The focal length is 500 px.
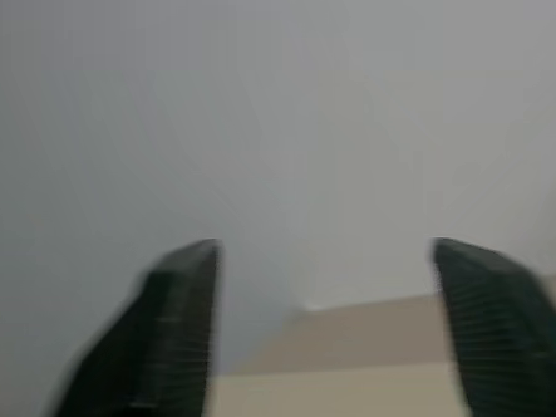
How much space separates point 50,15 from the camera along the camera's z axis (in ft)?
2.604

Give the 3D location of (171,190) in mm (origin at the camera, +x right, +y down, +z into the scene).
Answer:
(-164, -28, 766)

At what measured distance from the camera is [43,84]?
822mm

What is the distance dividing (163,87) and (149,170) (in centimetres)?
12.8

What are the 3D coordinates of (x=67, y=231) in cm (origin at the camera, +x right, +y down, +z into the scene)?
(-36.2, 4.0, 85.4)

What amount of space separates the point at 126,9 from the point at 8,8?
9.00 inches

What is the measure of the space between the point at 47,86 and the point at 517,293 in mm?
883

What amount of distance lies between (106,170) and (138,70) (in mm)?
167

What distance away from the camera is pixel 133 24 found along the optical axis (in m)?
0.754

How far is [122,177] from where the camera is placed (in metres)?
0.793

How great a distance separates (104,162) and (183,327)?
78.1cm

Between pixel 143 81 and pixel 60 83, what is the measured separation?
0.514 feet

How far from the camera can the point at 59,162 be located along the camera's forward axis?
837 mm

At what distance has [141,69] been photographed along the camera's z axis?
0.757m

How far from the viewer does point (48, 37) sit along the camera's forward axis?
31.55 inches

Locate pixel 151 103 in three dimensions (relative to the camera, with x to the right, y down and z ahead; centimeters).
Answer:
(-19.3, -15.9, 75.8)

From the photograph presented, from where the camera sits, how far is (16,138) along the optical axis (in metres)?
0.874

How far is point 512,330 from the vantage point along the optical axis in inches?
2.72
